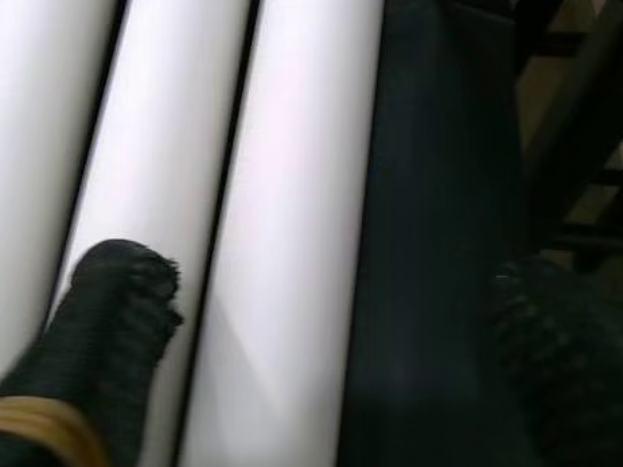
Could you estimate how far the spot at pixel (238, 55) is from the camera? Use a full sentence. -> The scene depth at the spot at pixel (238, 55) is 138 mm.
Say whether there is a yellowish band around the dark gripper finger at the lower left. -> Yes, a yellowish band is wrapped around the gripper finger at the lower left.
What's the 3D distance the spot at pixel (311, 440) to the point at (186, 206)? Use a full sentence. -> The segment joining the spot at pixel (311, 440) and the point at (186, 206) has a length of 55 mm.
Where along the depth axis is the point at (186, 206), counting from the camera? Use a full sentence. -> The camera is separated from the point at (186, 206) by 118 mm.
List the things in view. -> In view are several long white cylinders, a dark flat surface beside them, two dark textured gripper fingers, a yellowish band on one finger, and some dark bars in the background.
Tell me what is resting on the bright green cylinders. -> The long cylinders are white, not green, and nothing is clearly seen resting on them.
